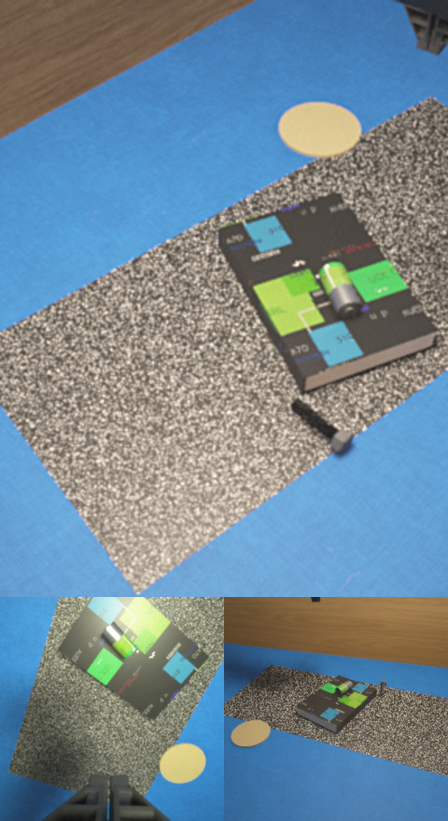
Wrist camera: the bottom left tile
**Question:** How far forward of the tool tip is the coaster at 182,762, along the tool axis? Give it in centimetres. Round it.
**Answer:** about 27 centimetres

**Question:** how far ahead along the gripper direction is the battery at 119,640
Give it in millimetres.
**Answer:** about 225 millimetres

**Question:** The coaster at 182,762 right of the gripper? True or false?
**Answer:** true

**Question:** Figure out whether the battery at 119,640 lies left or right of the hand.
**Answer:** right

